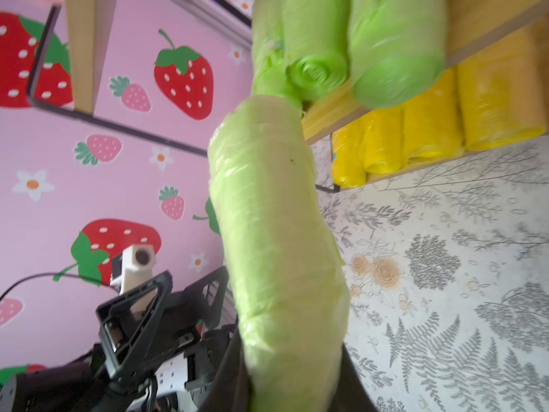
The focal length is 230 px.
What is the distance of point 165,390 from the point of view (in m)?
0.35

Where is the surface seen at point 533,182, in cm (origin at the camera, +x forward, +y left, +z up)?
(21.5, -25.5, 2.2)

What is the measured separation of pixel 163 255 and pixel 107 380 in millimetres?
438

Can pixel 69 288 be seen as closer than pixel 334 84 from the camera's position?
No

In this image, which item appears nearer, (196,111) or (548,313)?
(548,313)

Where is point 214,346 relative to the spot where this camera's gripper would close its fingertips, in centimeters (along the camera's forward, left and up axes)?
(27.1, 9.7, -15.4)

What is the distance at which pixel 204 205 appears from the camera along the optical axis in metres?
0.74

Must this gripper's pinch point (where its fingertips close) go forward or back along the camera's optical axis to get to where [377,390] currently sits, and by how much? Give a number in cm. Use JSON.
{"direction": "back", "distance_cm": 3.6}

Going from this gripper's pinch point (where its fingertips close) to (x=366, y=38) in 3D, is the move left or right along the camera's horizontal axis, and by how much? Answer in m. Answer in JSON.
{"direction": "right", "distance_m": 0.046}

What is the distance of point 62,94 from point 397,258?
74.1 cm

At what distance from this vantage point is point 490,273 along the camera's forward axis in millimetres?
232

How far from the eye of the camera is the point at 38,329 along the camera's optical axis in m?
0.55

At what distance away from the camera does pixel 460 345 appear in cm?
24.5

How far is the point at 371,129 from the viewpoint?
0.30m

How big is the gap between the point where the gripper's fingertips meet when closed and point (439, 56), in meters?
0.14

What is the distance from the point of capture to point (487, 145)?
0.22 meters

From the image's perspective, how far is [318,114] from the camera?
0.21m

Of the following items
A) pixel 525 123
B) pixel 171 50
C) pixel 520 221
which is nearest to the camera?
pixel 525 123

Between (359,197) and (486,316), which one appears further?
(359,197)

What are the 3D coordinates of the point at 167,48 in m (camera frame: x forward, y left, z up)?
(0.644, 0.294, 0.404)

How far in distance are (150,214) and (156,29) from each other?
1.526 feet

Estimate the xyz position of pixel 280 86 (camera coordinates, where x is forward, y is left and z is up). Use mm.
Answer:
(196, -5, 95)

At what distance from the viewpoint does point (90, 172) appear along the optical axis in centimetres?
57.6

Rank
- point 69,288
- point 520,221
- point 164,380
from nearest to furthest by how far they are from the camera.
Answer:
1. point 520,221
2. point 164,380
3. point 69,288

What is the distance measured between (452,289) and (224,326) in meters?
0.37

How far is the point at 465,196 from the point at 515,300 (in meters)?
0.10

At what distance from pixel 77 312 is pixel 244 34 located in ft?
2.80
